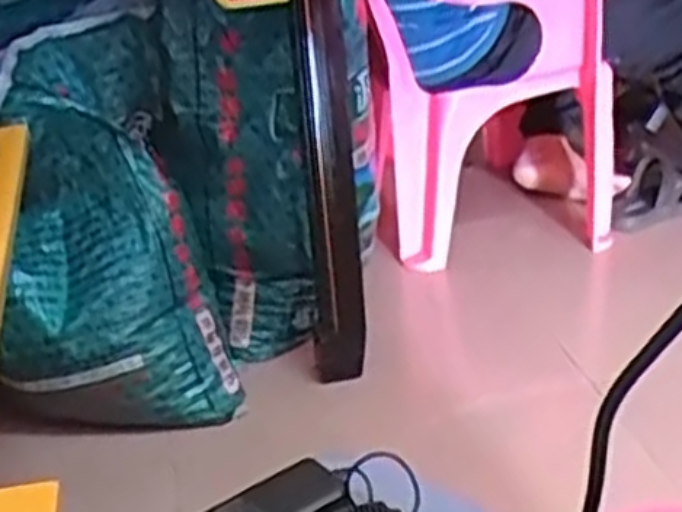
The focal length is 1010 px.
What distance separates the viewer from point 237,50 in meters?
1.432

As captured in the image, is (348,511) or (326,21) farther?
(326,21)

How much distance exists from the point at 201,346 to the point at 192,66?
40.5 centimetres

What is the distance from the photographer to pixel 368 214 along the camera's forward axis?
5.188 feet

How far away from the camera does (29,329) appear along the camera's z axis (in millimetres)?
1359

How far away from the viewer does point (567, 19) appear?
1.643 m

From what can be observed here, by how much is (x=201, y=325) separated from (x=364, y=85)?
1.361ft

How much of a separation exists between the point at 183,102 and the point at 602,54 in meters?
0.692

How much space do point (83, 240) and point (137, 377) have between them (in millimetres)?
207

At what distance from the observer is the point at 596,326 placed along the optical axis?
1798 millimetres

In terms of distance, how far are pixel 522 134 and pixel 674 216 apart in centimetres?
37.4

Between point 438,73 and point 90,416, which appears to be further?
point 438,73

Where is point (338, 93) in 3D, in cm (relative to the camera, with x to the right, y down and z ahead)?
(-0.5, -21.6, 136.0)

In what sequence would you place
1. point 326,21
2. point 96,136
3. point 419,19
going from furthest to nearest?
point 419,19
point 96,136
point 326,21

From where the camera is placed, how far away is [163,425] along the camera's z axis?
4.625 ft

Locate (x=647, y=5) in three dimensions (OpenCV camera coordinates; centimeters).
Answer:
(49.9, -40.8, 169.7)

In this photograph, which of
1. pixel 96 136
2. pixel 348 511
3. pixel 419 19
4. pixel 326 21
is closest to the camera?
pixel 348 511

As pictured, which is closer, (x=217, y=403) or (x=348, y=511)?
(x=348, y=511)

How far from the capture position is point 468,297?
179.3 cm

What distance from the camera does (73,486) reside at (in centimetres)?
134.5

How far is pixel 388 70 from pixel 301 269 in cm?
36.5

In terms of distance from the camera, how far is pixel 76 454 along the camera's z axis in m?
1.359

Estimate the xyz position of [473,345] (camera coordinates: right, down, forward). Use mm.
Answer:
(224, 152, 1726)
